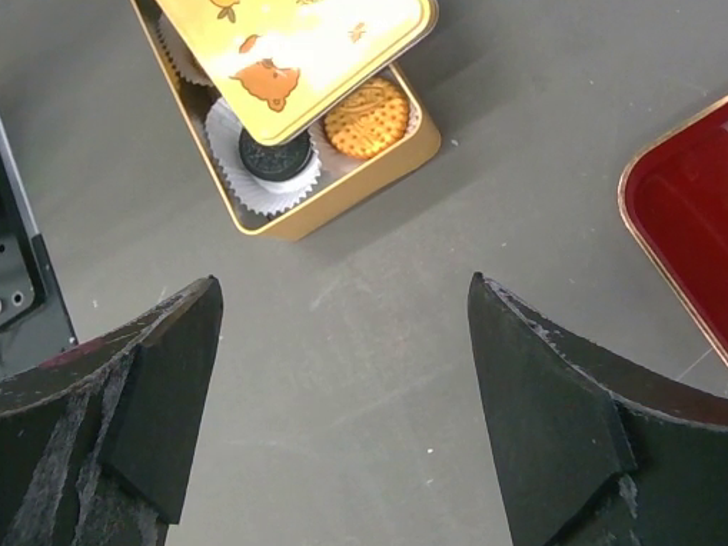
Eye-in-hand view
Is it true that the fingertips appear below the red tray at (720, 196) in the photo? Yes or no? yes
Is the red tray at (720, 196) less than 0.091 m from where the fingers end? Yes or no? no
